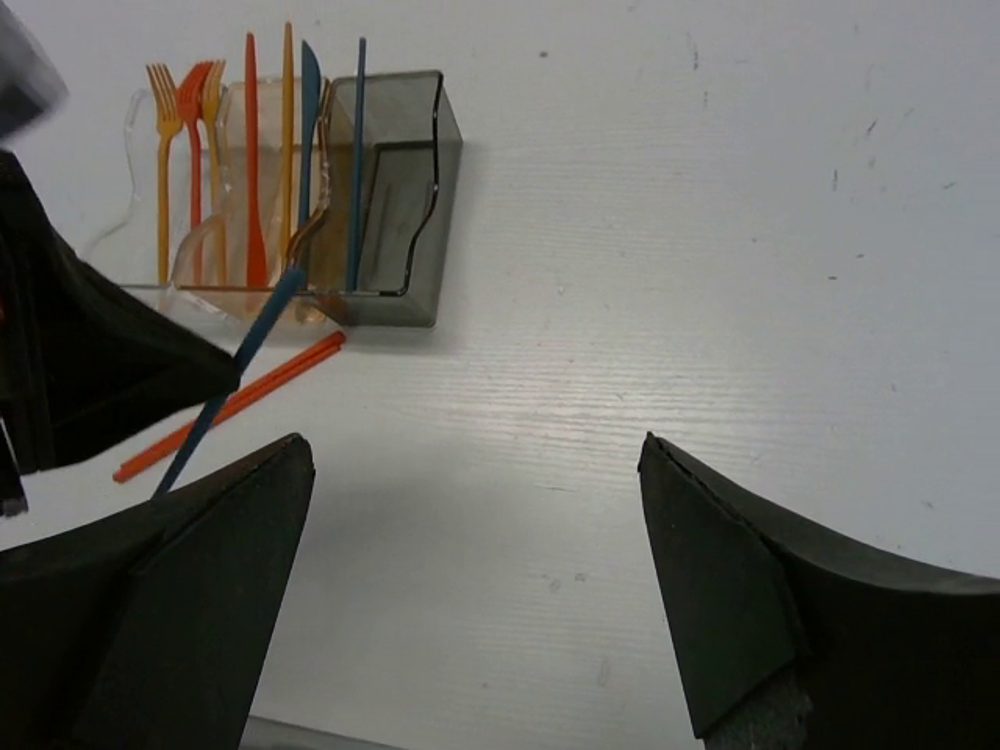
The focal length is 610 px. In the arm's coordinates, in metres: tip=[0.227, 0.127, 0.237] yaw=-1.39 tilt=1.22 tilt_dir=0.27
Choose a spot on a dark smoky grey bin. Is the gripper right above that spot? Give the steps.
Dark smoky grey bin: at (399, 203)
Going straight down, the gripper lands at: (576, 531)
Offset right in the picture ≈ -0.119 m
Offset up in the picture ≈ 0.231 m
Picture right, in the arm's axes = (cos(yaw), sin(yaw)) = (cos(-1.39), sin(-1.39)) = (0.180, -0.984)
Picture up, in the arm's axes = (-sin(yaw), cos(yaw)) = (0.984, 0.180)
Move = offset right × picture right + offset up × picture up = -0.119 × (0.180, -0.984) + 0.231 × (0.984, 0.180) = (0.206, 0.159) m
New position = tip + move = (0.227, 0.127) + (0.206, 0.159) = (0.433, 0.286) m
Length of the move = √(0.206² + 0.159²) = 0.260 m
Lined up (within 0.02 m)? 0.260 ≥ 0.02, so no
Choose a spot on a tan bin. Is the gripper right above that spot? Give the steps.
Tan bin: at (266, 219)
Going straight down, the gripper lands at: (576, 531)
Offset right in the picture ≈ -0.212 m
Offset up in the picture ≈ 0.219 m
Picture right, in the arm's axes = (cos(yaw), sin(yaw)) = (cos(-1.39), sin(-1.39)) = (0.180, -0.984)
Picture up, in the arm's axes = (-sin(yaw), cos(yaw)) = (0.984, 0.180)
Move = offset right × picture right + offset up × picture up = -0.212 × (0.180, -0.984) + 0.219 × (0.984, 0.180) = (0.177, 0.248) m
New position = tip + move = (0.227, 0.127) + (0.177, 0.248) = (0.404, 0.375) m
Length of the move = √(0.177² + 0.248²) = 0.305 m
Lined up (within 0.02 m)? 0.305 ≥ 0.02, so no
